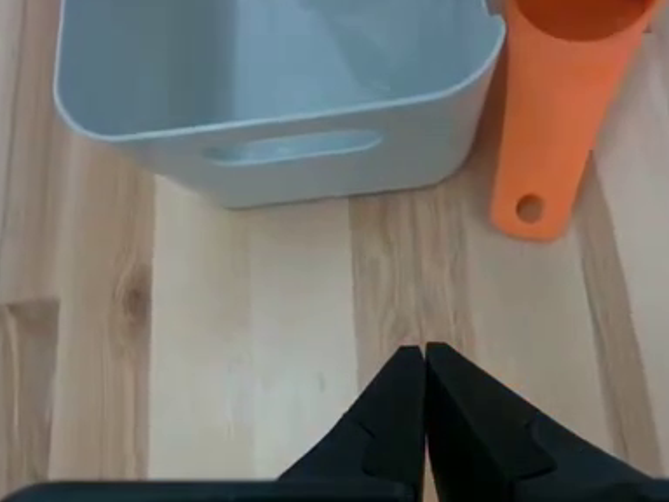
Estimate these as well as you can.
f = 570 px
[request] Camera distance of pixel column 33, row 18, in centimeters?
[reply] About 29.9 centimeters.
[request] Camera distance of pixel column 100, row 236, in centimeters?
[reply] About 25.7 centimeters.
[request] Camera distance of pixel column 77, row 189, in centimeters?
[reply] About 26.6 centimeters.
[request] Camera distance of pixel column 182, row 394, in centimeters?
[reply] About 23.0 centimeters.
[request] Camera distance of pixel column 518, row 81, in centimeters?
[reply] About 20.2 centimeters.
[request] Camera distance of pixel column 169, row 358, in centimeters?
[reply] About 23.5 centimeters.
